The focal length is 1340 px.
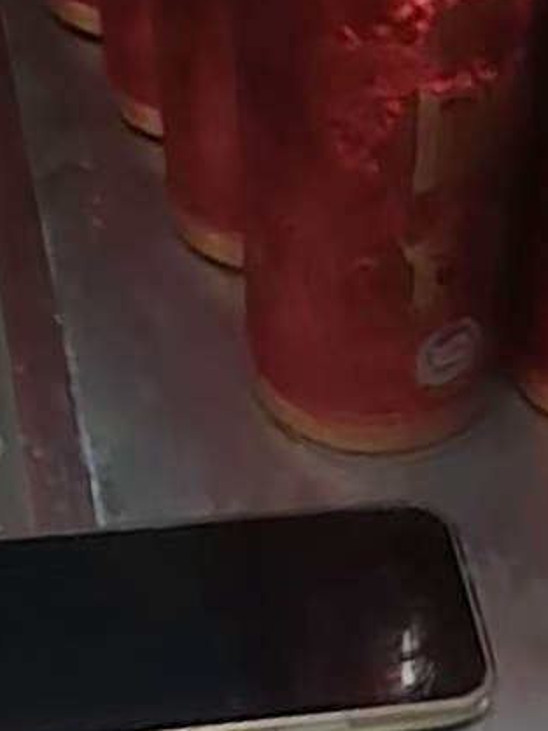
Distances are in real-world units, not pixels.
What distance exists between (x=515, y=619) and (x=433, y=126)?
0.14 metres

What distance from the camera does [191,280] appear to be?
0.52 metres

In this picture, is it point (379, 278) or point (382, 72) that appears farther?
point (379, 278)

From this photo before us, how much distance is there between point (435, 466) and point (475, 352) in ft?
0.13

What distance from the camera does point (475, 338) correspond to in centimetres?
42.0

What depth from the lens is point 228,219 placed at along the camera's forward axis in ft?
1.60

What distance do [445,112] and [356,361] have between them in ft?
0.29

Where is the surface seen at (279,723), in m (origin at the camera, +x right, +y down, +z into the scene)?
(0.001, 0.093, 0.344)

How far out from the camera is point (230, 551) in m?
0.40

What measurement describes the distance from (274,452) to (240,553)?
0.04m

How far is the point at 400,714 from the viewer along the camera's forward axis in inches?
13.76

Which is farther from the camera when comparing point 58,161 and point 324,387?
point 58,161

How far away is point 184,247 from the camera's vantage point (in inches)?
20.85

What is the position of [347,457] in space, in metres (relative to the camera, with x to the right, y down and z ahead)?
(0.024, 0.029, 0.429)

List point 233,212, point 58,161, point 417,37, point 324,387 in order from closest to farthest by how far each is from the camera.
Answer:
point 417,37, point 324,387, point 233,212, point 58,161

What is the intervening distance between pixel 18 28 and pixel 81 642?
32.7 cm

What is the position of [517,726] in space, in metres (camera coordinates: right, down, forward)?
(0.068, 0.101, 0.364)

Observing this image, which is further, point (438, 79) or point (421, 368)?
point (421, 368)

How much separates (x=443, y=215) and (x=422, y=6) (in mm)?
67

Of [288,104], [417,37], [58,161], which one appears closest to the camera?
[417,37]

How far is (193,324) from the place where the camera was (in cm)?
50.4

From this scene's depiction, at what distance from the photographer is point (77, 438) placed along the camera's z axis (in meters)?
0.45

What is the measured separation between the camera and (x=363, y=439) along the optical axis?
429 millimetres
